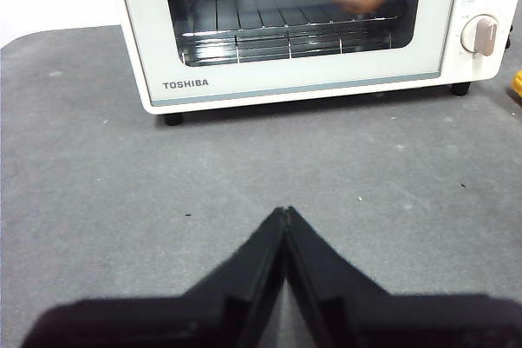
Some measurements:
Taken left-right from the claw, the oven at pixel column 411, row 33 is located 12.0 cm right.
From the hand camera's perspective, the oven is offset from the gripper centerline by 3.5 cm up.
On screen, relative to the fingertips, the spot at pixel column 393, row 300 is lower.
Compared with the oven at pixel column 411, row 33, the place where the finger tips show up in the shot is lower.
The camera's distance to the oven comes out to 37.7 cm.
